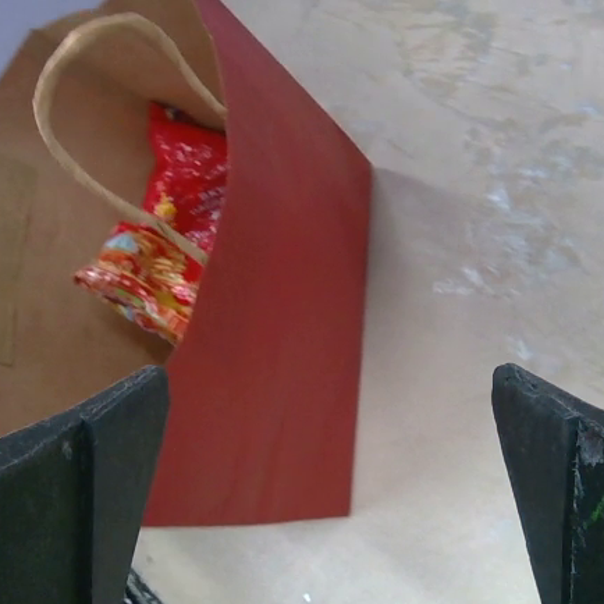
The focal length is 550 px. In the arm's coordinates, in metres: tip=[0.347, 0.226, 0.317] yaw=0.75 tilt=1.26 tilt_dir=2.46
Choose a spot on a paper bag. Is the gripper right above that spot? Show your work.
Paper bag: pixel (22, 344)
Spot straight below the gripper: (497, 459)
Gap right in the picture ≈ -0.263 m
Gap up in the picture ≈ 0.068 m
Picture right, in the arm's axes = (cos(yaw), sin(yaw)) = (cos(0.75), sin(0.75)) = (0.732, 0.682)
Picture up, in the arm's axes = (-sin(yaw), cos(yaw)) = (-0.682, 0.732)
Move = gap right · picture right + gap up · picture up = -0.263 · (0.732, 0.682) + 0.068 · (-0.682, 0.732) = (-0.239, -0.130) m
Target = tip + move = (0.347, 0.226) + (-0.239, -0.130) = (0.108, 0.096) m
Length of the move = √((-0.239)² + (-0.130)²) = 0.272 m
Lined up (within 0.02 m)? 0.272 ≥ 0.02, so no
